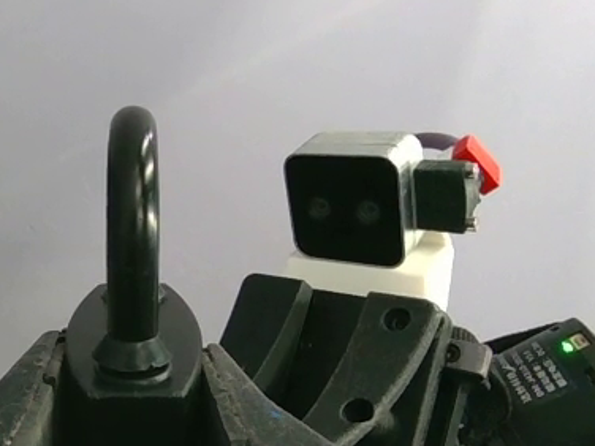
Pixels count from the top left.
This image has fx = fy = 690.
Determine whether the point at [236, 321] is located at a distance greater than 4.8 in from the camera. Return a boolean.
True
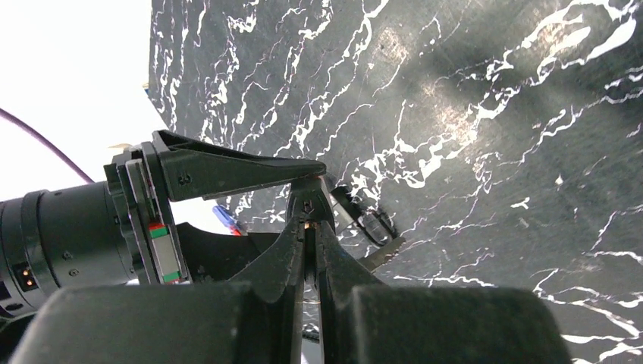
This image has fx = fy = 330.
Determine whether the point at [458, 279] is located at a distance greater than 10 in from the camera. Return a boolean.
True
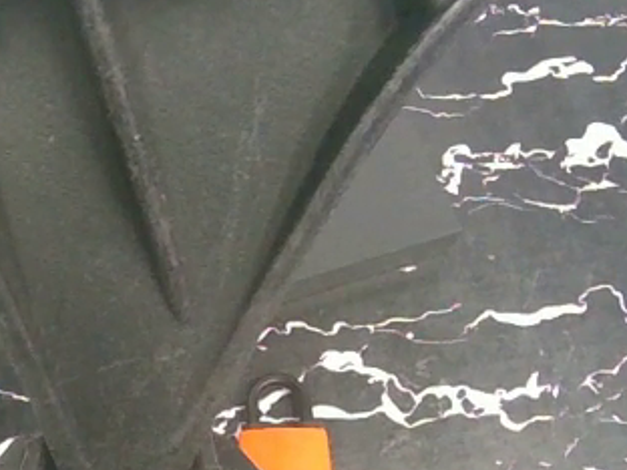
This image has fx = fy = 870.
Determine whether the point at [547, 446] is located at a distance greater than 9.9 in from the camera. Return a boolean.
True
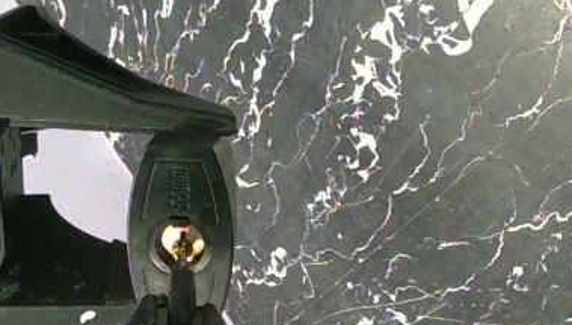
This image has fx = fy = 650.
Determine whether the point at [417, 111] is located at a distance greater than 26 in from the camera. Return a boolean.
False
